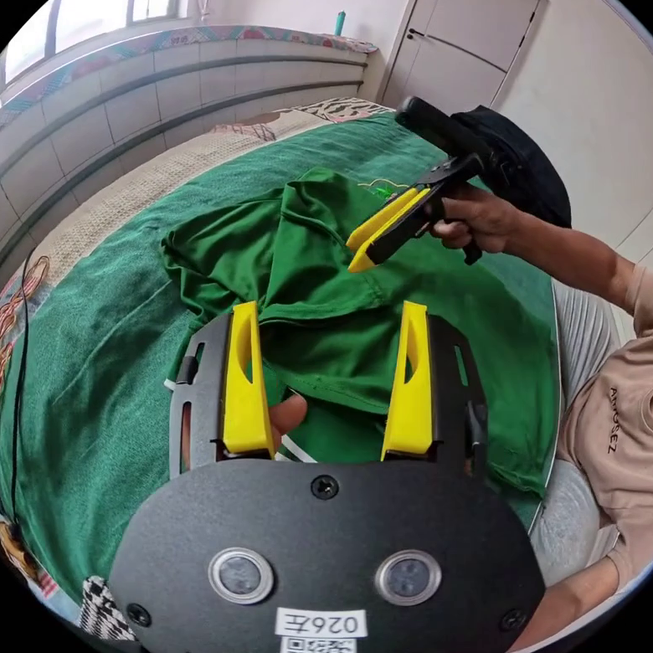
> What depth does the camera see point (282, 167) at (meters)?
0.444 meters
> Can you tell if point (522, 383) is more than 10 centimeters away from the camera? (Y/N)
Y
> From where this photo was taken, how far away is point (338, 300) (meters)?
0.313 meters
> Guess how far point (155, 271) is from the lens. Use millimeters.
289 millimeters
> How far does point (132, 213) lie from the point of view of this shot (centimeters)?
35.2 centimeters
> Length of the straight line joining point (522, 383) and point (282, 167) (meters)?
0.649 meters
